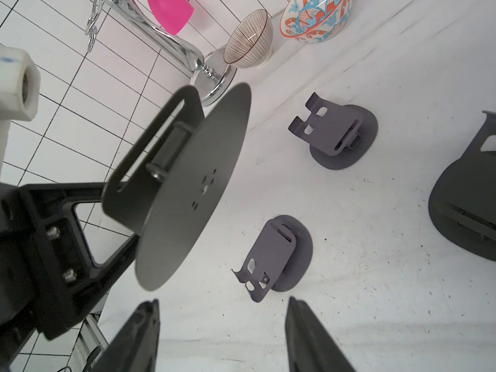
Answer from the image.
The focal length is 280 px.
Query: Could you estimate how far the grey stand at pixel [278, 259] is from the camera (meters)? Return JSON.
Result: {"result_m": 0.319}
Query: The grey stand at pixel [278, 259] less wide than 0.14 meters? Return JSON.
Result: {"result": true}
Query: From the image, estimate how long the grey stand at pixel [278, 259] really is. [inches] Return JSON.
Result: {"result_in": 3.9}
